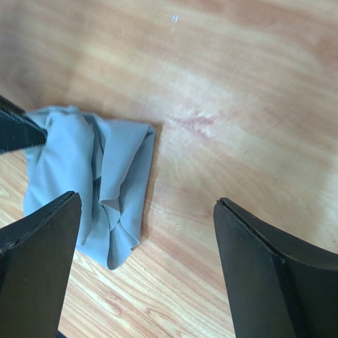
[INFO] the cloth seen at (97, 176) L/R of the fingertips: left
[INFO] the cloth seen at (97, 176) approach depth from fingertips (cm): 3.9
